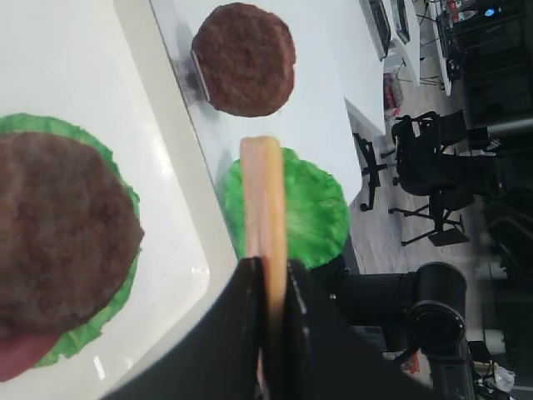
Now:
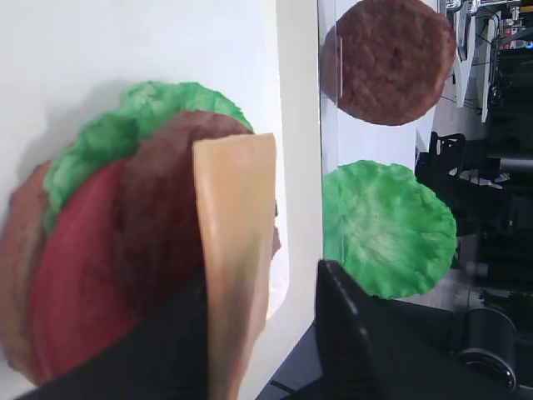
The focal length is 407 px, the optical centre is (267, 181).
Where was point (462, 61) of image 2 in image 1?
[406, 43]
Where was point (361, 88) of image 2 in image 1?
[230, 89]
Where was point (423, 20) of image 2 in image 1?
[258, 21]
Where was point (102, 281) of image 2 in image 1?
out of view
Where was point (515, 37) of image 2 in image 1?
[461, 10]
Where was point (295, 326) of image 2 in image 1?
hidden
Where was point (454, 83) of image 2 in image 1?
[405, 65]
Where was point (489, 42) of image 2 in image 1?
[433, 19]
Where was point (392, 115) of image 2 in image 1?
[260, 106]
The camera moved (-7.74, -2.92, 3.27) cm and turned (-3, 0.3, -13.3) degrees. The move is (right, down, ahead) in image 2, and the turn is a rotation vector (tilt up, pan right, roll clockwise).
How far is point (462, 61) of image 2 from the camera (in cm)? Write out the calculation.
In image 1: (406, 43)
Lens distortion: small
With the camera's turn undone = (406, 43) rotated by (3, -0.3, 13.3) degrees = (437, 56)
Parallax in x = 437 - 462 = -25 px
Pixels from centre = 437 - 267 = 170 px
Depth = (focal length * move right - pixels from centre * move ahead) / parallax = (407 * (-7.74) - 170 * 3.27) / (-25) = (-3150.18 - 555.9) / (-25) = -3706.08 / (-25) = 148.2 cm
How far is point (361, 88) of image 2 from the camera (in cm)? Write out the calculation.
In image 1: (230, 89)
Lens distortion: small
With the camera's turn undone = (230, 89) rotated by (3, -0.3, 13.3) degrees = (252, 60)
Parallax in x = 252 - 361 = -109 px
Pixels from centre = 252 - 267 = -15 px
Depth = (focal length * move right - pixels from centre * move ahead) / parallax = (407 * (-7.74) - (-15) * 3.27) / (-109) = (-3150.18 - (-49.05)) / (-109) = -3101.13 / (-109) = 28.5 cm
